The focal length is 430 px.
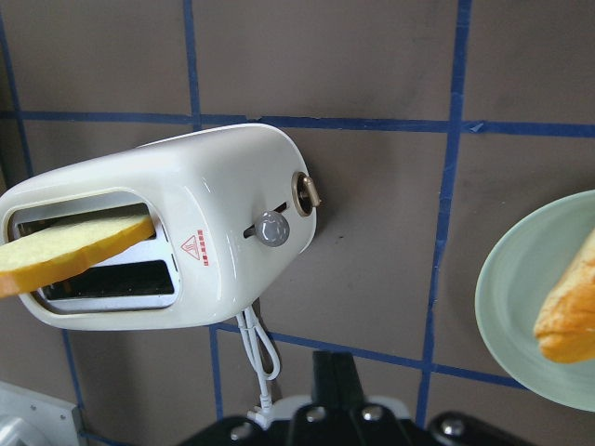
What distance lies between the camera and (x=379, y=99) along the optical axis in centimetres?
37.2

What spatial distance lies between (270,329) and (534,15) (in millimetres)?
387

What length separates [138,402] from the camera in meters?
0.605

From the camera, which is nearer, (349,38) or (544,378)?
(349,38)

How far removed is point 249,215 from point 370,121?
0.156 meters

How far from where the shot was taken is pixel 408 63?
0.355m

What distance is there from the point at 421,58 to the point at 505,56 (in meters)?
0.063

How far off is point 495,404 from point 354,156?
285mm

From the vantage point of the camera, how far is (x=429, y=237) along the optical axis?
0.396m

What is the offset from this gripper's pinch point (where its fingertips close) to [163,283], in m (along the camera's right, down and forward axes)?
(-0.113, -0.014, 0.153)

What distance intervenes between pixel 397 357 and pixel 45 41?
50.5 centimetres

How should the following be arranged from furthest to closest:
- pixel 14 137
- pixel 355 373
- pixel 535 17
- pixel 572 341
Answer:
pixel 14 137
pixel 572 341
pixel 535 17
pixel 355 373

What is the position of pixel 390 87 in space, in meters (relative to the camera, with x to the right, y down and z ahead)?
(0.074, -0.113, 0.366)

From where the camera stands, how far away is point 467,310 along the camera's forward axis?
1.333 ft

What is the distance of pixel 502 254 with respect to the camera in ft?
1.211

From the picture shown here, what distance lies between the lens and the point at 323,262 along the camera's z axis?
43.9 cm

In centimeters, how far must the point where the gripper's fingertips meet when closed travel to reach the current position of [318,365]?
1.7

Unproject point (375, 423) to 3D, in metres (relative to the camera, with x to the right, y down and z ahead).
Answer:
(0.018, 0.051, 0.109)

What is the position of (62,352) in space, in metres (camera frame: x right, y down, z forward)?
(-0.350, 0.193, 0.624)

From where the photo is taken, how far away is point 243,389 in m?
0.532

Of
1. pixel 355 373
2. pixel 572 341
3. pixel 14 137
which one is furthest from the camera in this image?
pixel 14 137

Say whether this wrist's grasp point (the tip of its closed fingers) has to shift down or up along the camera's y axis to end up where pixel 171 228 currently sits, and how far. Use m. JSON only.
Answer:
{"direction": "up", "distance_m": 0.055}

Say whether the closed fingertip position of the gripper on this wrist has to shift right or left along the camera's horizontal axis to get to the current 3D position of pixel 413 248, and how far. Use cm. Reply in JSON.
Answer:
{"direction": "right", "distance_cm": 9.3}

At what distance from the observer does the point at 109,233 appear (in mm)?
271

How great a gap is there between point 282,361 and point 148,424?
262mm

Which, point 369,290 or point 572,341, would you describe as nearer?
point 572,341
